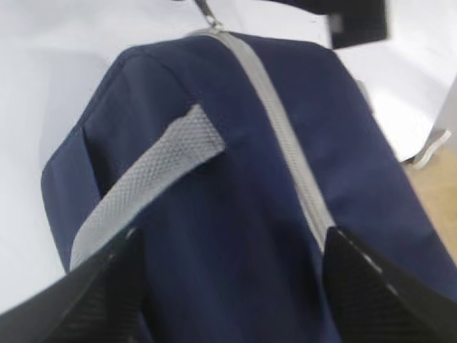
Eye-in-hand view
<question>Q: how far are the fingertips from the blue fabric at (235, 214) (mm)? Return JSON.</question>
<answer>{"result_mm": 17}</answer>
